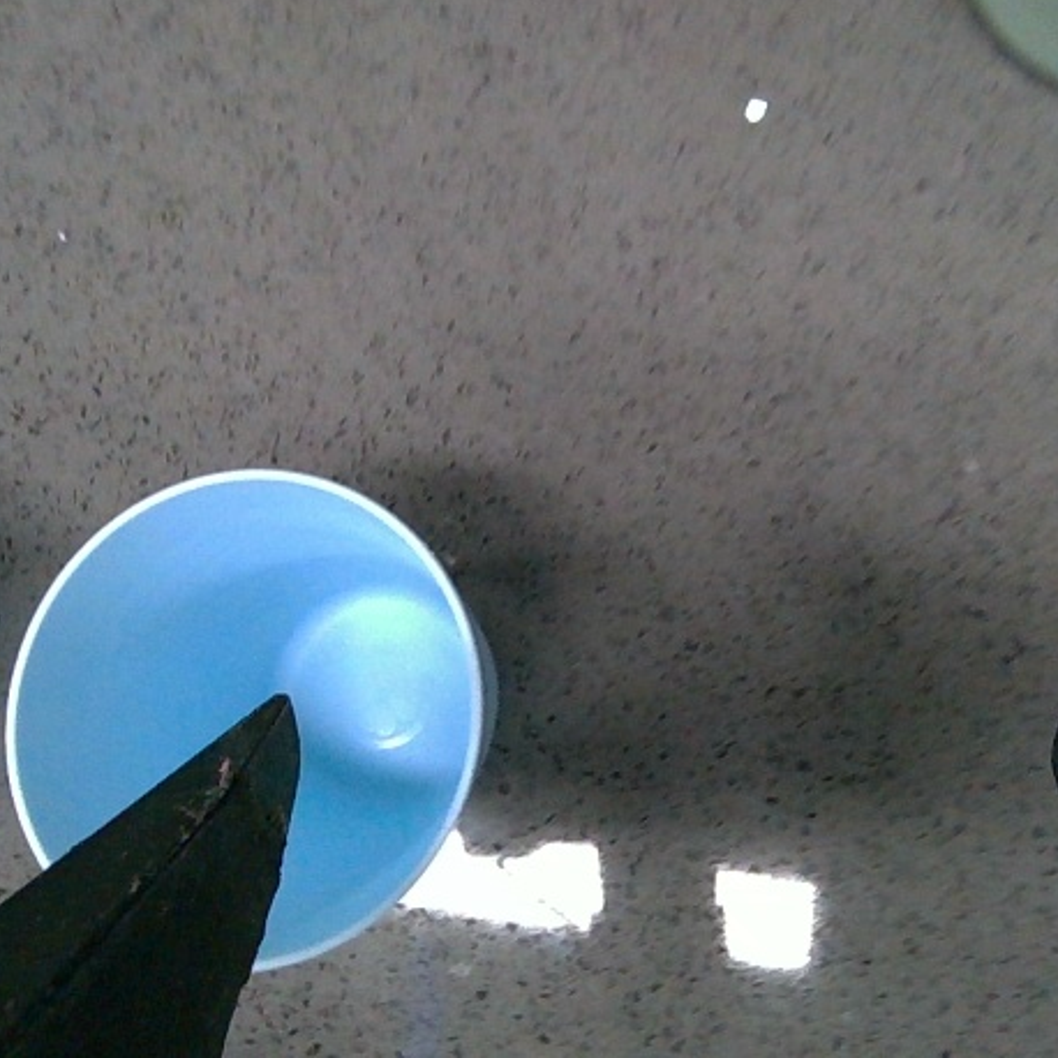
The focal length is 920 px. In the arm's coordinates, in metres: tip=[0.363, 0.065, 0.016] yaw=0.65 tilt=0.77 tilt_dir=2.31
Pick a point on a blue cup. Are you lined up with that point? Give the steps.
Blue cup: pixel (246, 585)
Where the gripper would land if lowered straight down: (654, 733)
Error right in the image ≈ -0.086 m
Error up in the image ≈ 0.029 m
Image right, in the arm's axes = (cos(yaw), sin(yaw)) = (cos(0.65), sin(0.65)) = (0.796, 0.605)
Image up, in the arm's axes = (-sin(yaw), cos(yaw)) = (-0.605, 0.796)
Move = error right × image right + error up × image up = -0.086 × (0.796, 0.605) + 0.029 × (-0.605, 0.796) = (-0.086, -0.029) m
Goal = tip + move = (0.363, 0.065) + (-0.086, -0.029) = (0.277, 0.036) m
Distance to move = √((-0.086)² + (-0.029)²) = 0.091 m
Lined up (within 0.02 m)? 0.091 ≥ 0.02, so no
